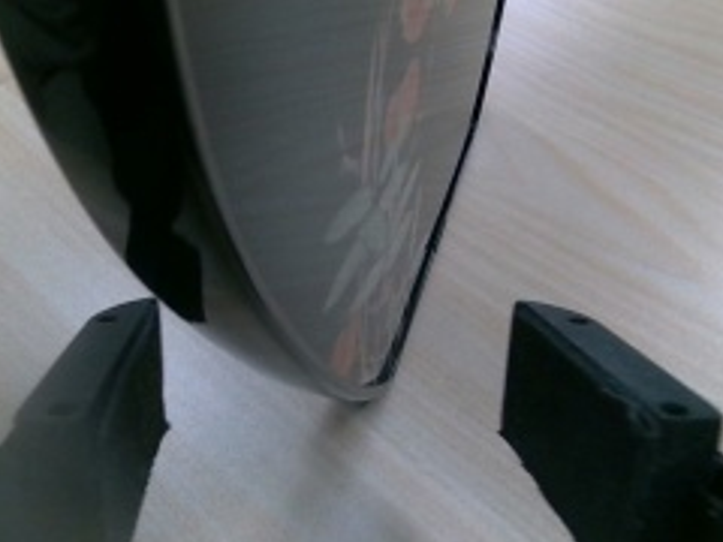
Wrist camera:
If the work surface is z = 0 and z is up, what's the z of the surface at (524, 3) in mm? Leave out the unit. 0
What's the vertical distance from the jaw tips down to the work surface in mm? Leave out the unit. 42
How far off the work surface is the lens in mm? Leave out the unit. 136
